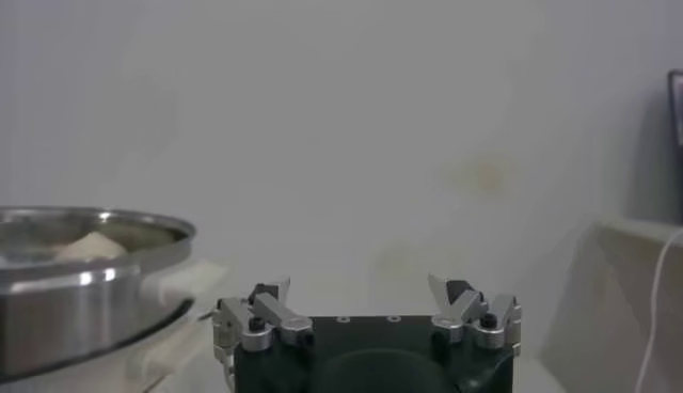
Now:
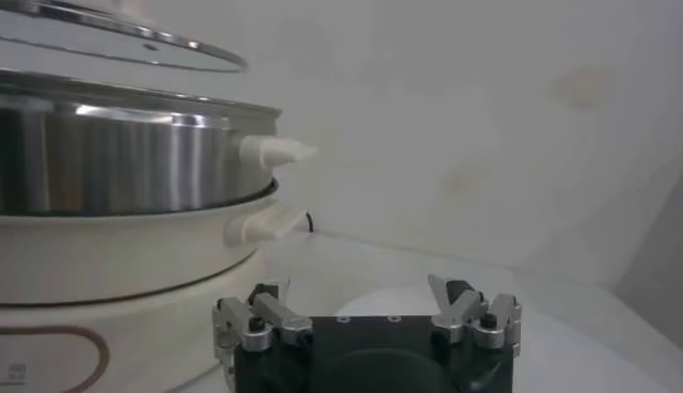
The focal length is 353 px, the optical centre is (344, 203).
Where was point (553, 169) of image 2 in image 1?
[472, 245]
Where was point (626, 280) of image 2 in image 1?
[551, 343]
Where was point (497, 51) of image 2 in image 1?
[411, 144]
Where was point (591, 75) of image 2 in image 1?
[492, 162]
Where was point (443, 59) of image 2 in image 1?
[364, 151]
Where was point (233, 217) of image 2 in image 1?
[133, 353]
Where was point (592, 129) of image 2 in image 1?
[500, 208]
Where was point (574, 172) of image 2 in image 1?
[490, 247]
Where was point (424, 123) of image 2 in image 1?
[352, 208]
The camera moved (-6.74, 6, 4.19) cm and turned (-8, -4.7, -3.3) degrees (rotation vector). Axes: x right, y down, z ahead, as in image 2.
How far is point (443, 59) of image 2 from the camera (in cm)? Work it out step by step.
In image 1: (364, 151)
Lens distortion: small
With the camera's turn undone = (364, 151) rotated by (8, 4.7, 3.3) degrees = (399, 101)
Disparity in x = 399 - 443 = -44 px
Pixels from centre = 399 - 344 = 55 px
Depth = (focal length * move right - pixels from centre * move ahead) / disparity = (353 * (-6.74) - 55 * 4.19) / (-44) = (-2379.22 - 230.45) / (-44) = -2609.67 / (-44) = 59.3 cm
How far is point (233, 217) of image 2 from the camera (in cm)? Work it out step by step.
In image 1: (133, 353)
Lens distortion: small
With the camera's turn undone = (133, 353) rotated by (8, 4.7, 3.3) degrees = (173, 282)
Disparity in y = 282 - 217 = 65 px
Pixels from centre = 282 - 203 = 79 px
Depth = (focal length * move down - pixels from centre * move ahead) / disparity = (353 * 6 - 79 * 4.19) / 65 = (2118 - 331.01) / 65 = 1786.99 / 65 = 27.5 cm
